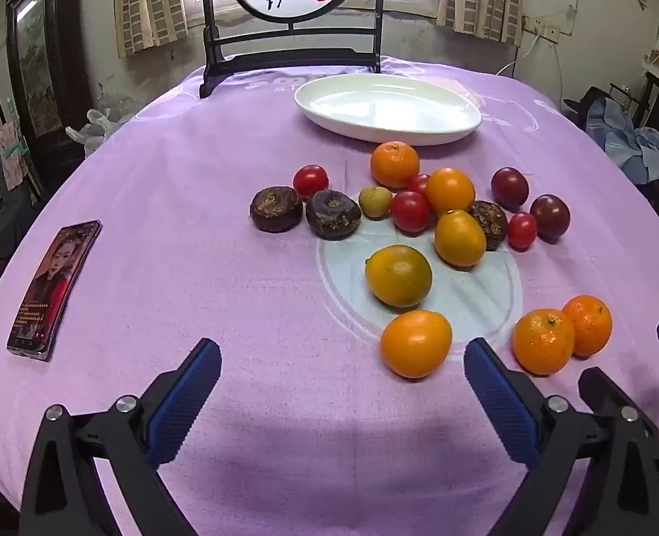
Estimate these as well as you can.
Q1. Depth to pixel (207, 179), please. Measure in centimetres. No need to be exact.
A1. Roughly 28 cm.

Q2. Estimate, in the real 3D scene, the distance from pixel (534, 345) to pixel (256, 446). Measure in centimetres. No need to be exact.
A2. Roughly 16 cm.

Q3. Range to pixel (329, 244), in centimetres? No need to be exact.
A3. Roughly 22 cm.

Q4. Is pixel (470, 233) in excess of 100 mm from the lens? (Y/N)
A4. Y.

